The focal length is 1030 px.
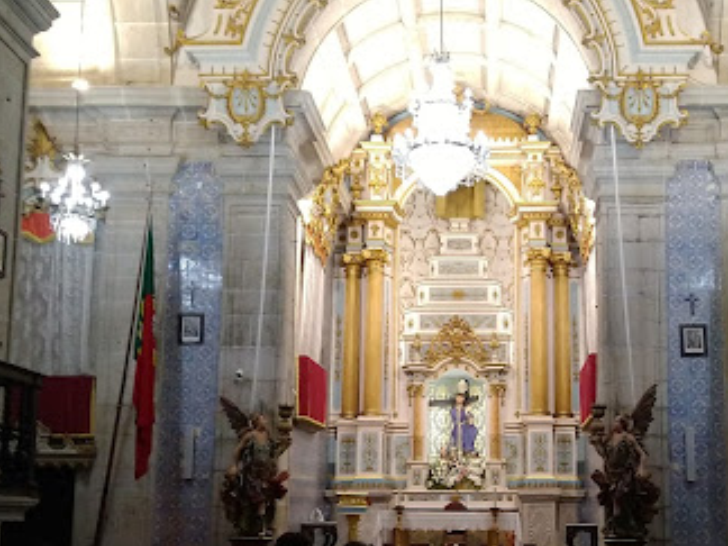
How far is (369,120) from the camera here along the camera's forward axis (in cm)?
1940

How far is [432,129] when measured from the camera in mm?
12079

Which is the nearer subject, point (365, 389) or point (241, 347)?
point (241, 347)

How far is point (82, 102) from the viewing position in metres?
13.9

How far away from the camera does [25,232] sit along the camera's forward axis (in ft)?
41.8

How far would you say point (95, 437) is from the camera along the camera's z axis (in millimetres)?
12809

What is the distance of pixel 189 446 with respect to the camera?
1259cm

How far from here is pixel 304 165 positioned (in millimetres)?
14747

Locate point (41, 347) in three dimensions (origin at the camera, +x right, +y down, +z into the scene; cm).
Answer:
(-388, 92, 1291)

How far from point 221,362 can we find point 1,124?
468 centimetres

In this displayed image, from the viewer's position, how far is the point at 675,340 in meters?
12.3

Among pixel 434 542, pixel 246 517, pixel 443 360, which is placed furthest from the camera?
pixel 443 360

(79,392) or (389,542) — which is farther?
(389,542)

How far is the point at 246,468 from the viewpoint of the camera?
11.8m

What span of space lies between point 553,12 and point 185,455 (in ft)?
25.2

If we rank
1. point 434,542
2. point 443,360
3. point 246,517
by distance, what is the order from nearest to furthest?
point 246,517 → point 434,542 → point 443,360

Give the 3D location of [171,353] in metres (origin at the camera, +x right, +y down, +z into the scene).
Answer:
(-2.37, 1.02, 13.04)

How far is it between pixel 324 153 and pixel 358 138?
14.1ft

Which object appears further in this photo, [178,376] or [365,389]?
[365,389]

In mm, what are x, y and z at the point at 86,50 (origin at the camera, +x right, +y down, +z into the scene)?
(-3637, -2901, 14483)

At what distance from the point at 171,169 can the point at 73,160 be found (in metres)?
2.24

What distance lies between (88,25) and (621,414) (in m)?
8.53

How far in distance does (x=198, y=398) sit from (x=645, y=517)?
5.56 meters
